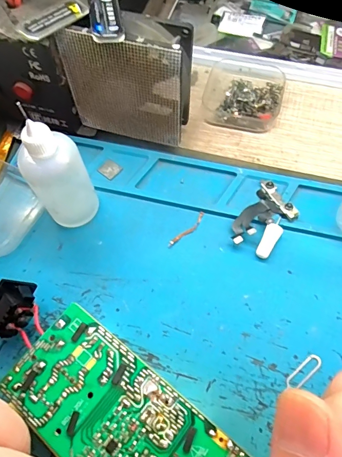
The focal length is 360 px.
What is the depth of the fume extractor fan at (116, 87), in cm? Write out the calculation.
Edges: (57, 47), (193, 47)
Physical size ≈ 9.4 cm
Size in the image = 193 - 57 = 136 px
Distance from the camera = focal length · physical size / size in the image = 360 · 9.4 / 136 = 24.9 cm
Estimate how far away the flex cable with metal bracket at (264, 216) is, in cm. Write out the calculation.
Edges: (274, 185), (234, 244)
Physical size ≈ 4.8 cm
Size in the image = √((274 - 234)² + (244 - 185)²) = 71 px
Distance from the camera = focal length · physical size / size in the image = 360 · 4.8 / 71 = 24.3 cm
